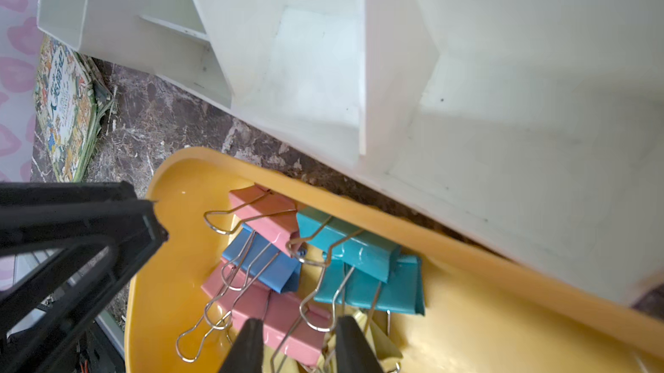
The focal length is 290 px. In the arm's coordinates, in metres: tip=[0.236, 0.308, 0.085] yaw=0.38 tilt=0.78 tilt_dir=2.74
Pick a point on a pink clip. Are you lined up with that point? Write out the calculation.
Pink clip: at (295, 334)
Spot straight below the gripper: (360, 289)
Error right in the picture ~ -0.032 m
Error up in the picture ~ -0.025 m
Picture right, in the arm's axes = (cos(yaw), sin(yaw)) = (cos(0.38), sin(0.38)) = (0.929, 0.371)
Picture up, in the arm's axes = (-sin(yaw), cos(yaw)) = (-0.371, 0.929)
Move = error right * picture right + error up * picture up = -0.032 * (0.929, 0.371) + (-0.025) * (-0.371, 0.929) = (-0.020, -0.035) m
Goal = tip + move = (0.236, 0.308) + (-0.020, -0.035) = (0.216, 0.273) m
Distance to move = sqrt((-0.020)**2 + (-0.035)**2) = 0.040 m
Lined up (within 0.02 m)? 0.040 >= 0.02, so no
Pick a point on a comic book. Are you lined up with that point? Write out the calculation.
Comic book: at (67, 106)
Spot straight below the gripper: (360, 289)
Error right in the picture ~ -0.420 m
Error up in the picture ~ 0.149 m
Picture right, in the arm's axes = (cos(yaw), sin(yaw)) = (cos(0.38), sin(0.38)) = (0.929, 0.371)
Picture up, in the arm's axes = (-sin(yaw), cos(yaw)) = (-0.371, 0.929)
Move = error right * picture right + error up * picture up = -0.420 * (0.929, 0.371) + 0.149 * (-0.371, 0.929) = (-0.445, -0.017) m
Goal = tip + move = (0.236, 0.308) + (-0.445, -0.017) = (-0.209, 0.291) m
Distance to move = sqrt((-0.445)**2 + (-0.017)**2) = 0.445 m
Lined up (within 0.02 m)? 0.445 >= 0.02, so no
